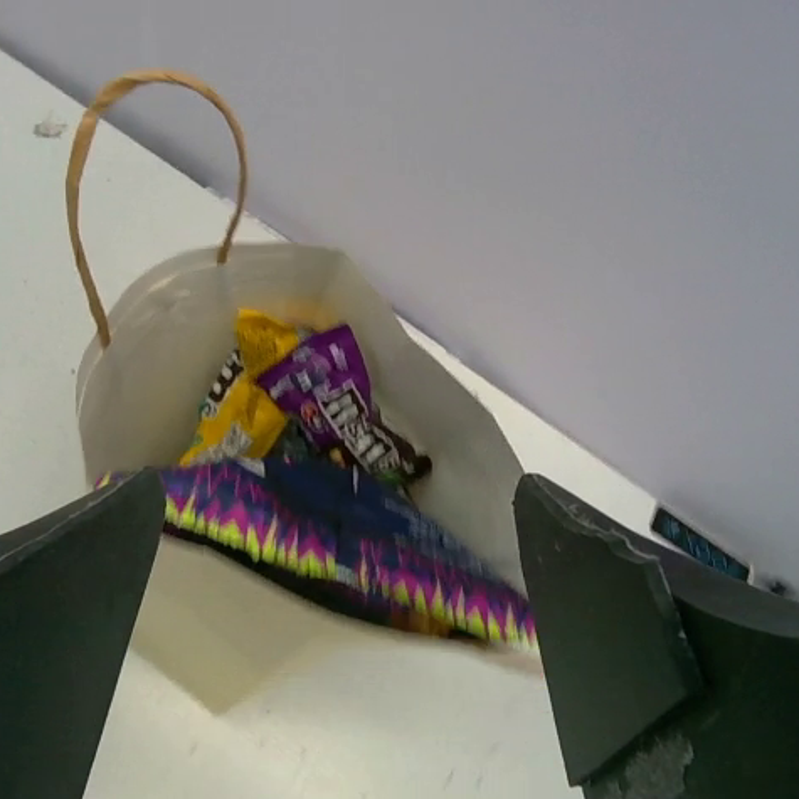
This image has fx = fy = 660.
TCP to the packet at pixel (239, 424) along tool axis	160 millimeters.
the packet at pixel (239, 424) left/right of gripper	Left.
